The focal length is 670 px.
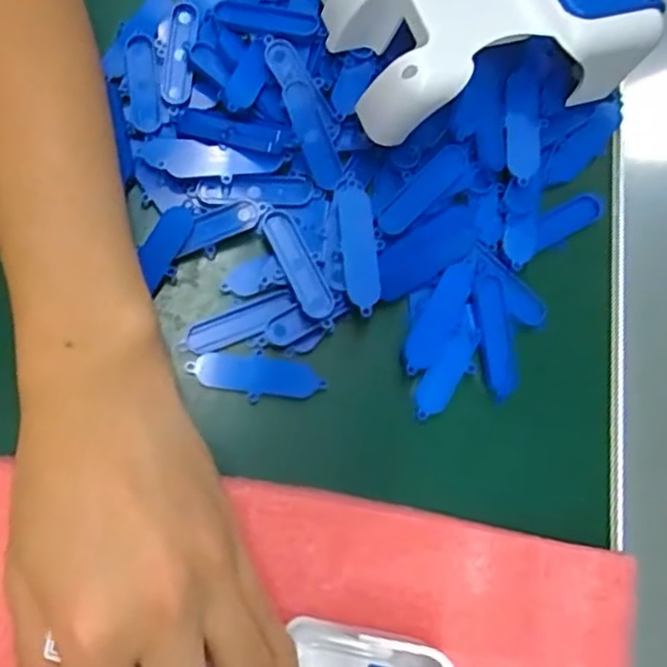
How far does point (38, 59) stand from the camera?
0.24 m

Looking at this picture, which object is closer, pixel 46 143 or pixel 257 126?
pixel 46 143

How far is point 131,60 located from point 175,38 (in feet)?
0.08

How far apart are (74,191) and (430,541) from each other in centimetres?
19.6

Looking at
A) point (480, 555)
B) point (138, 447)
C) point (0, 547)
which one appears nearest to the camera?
point (138, 447)

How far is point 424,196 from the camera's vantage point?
0.988 feet

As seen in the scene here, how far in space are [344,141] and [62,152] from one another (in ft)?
0.42

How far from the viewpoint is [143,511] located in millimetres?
218

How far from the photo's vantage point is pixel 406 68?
259mm

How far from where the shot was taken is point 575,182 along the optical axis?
33.0cm

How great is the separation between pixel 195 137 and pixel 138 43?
0.06m

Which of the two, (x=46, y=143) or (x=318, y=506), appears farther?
(x=318, y=506)

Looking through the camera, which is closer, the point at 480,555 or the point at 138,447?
the point at 138,447

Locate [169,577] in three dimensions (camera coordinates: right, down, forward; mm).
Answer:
(-51, 74, 212)

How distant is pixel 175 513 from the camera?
0.22 meters

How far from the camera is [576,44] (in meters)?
0.28

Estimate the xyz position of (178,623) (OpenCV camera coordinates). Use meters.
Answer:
(-0.048, 0.087, 0.212)

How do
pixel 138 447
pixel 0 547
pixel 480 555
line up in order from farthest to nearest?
pixel 480 555 > pixel 0 547 > pixel 138 447

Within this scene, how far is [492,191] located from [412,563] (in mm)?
163

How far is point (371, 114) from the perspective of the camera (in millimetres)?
280

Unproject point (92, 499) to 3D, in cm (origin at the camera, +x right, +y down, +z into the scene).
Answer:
(-7.7, 5.2, 21.5)

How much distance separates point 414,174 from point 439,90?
1.85 inches

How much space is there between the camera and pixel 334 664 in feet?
0.88
